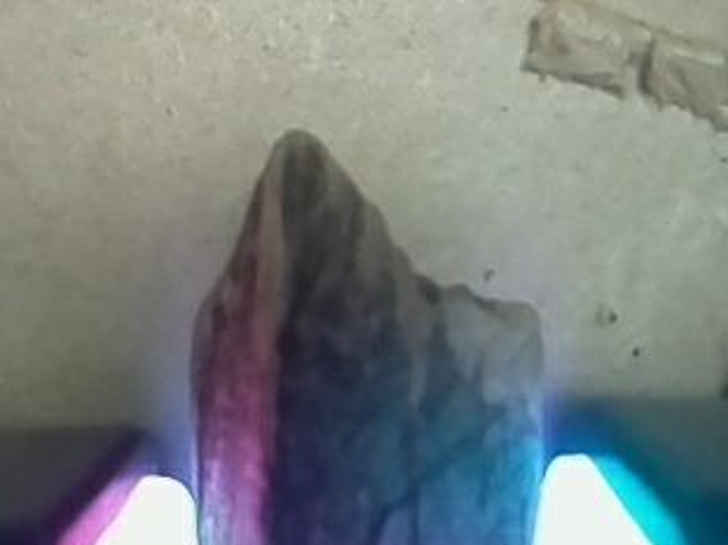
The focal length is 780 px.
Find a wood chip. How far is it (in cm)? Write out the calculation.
Position in the image: (364, 419)
Endpoints: (195, 439), (544, 439)
Apparent size = 544 - 195 = 349 px
Actual size: about 2.8 cm
Distance = focal length * actual size / apparent size = 780 * 2.8 / 349 = 6.3 cm
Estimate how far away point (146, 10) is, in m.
0.062
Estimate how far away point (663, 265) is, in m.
0.062
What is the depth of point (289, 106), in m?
0.062
